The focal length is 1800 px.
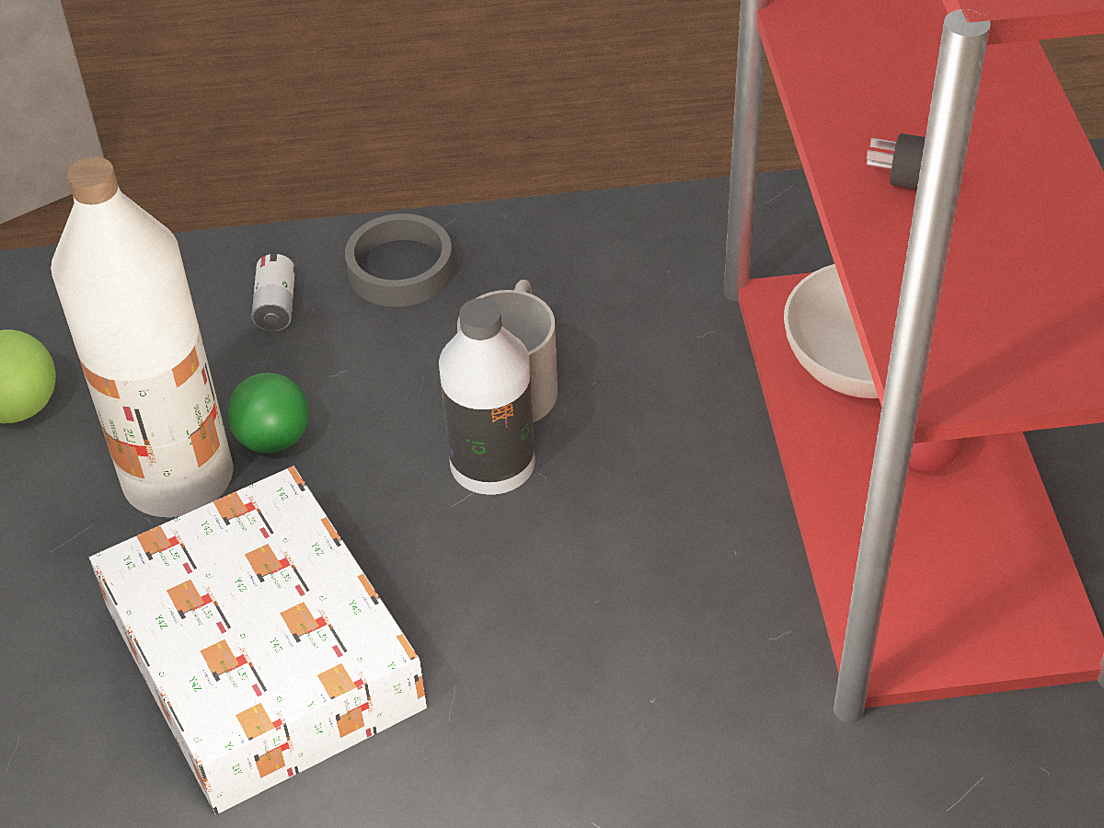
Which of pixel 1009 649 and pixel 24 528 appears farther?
pixel 24 528

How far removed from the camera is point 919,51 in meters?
1.268

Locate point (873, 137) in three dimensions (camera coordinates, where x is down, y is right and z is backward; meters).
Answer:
(-0.186, 0.216, -1.207)

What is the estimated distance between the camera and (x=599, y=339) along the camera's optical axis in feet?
4.928

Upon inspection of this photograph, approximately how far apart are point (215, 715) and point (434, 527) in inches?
9.92

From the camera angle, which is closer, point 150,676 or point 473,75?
point 150,676

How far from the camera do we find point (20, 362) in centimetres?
141.5

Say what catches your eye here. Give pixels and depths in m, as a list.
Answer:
- battery (273,293): 1.503 m
- bottle (140,347): 1.250 m

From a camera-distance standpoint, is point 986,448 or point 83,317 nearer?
point 83,317

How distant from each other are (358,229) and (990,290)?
640 millimetres

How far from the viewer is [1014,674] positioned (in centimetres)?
125.4

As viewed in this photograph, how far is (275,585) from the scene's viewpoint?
1262 millimetres

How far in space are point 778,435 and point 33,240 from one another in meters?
1.938

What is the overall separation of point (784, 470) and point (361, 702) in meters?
0.391

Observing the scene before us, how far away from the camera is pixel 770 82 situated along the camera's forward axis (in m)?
3.233

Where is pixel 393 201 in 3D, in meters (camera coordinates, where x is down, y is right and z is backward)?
(-0.360, -0.269, -3.047)

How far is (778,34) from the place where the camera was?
4.218ft

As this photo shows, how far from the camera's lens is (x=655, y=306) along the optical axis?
5.005 feet
